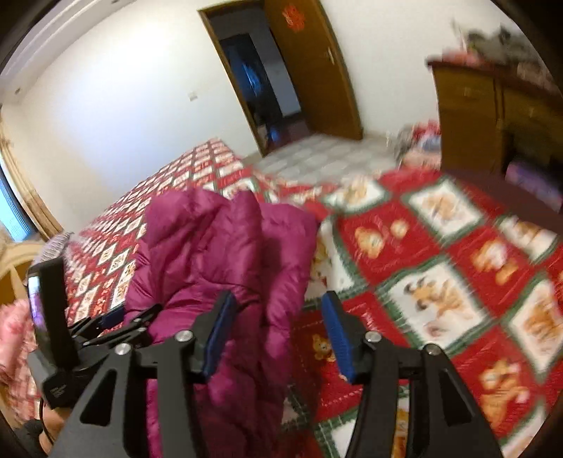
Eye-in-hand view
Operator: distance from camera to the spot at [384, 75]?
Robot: Approx. 1.09 m.
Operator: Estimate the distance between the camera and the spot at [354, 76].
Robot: Approx. 1.37 m.
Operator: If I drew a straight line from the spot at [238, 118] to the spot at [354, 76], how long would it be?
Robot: Approx. 1.25 m.
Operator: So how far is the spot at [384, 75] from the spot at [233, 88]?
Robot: Approx. 1.46 m.
